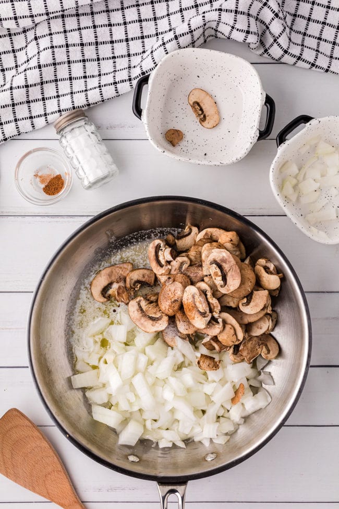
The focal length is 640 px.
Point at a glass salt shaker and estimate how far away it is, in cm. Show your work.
Position in the image: (85, 149)
Edges: (65, 113), (103, 182)
Size in pixels = √((103 - 65)² + (182 - 113)²) = 79 px
Actual size ≈ 8.6 cm
Depth = focal length × actual size / size in pixels = 640 × 8.6 / 79 = 69.7 cm
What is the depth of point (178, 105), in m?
0.71
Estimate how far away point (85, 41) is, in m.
0.71
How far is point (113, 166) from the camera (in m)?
0.70
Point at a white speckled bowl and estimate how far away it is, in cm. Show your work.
Position in the image: (226, 95)
Edges: (135, 91), (273, 121)
Size in pixels = √((273 - 135)² + (121 - 91)²) = 141 px
Actual size ≈ 15.6 cm
Depth = focal length × actual size / size in pixels = 640 × 15.6 / 141 = 70.8 cm
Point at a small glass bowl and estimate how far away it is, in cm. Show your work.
Position in the image: (40, 174)
Edges: (31, 202), (51, 149)
Size in pixels = √((51 - 31)² + (202 - 149)²) = 57 px
Actual size ≈ 6.5 cm
Depth = focal length × actual size / size in pixels = 640 × 6.5 / 57 = 73.0 cm
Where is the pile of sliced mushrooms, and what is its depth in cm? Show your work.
Position in the image: (200, 295)
Edges: (105, 268), (275, 315)
Size in pixels = √((275 - 105)² + (315 - 268)²) = 176 px
Actual size ≈ 18.7 cm
Depth = focal length × actual size / size in pixels = 640 × 18.7 / 176 = 68.0 cm
